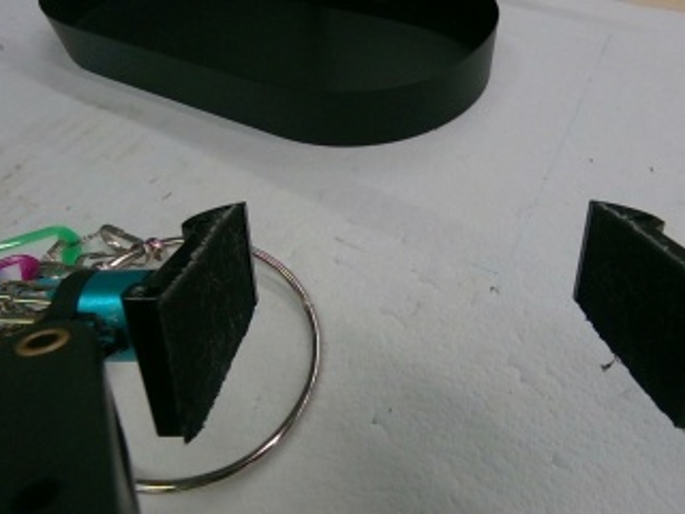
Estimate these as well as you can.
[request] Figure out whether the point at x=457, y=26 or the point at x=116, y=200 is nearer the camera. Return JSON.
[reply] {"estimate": "point at x=116, y=200"}
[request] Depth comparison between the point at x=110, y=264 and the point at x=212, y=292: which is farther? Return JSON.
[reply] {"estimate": "point at x=110, y=264"}
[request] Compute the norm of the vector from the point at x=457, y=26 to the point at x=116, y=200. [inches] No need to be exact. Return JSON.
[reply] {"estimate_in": 8}
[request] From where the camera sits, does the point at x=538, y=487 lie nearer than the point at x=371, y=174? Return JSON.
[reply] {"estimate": true}
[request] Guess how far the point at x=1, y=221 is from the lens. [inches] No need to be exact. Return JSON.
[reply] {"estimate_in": 8}
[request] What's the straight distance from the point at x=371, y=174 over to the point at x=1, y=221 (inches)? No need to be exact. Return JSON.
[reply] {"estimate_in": 6}
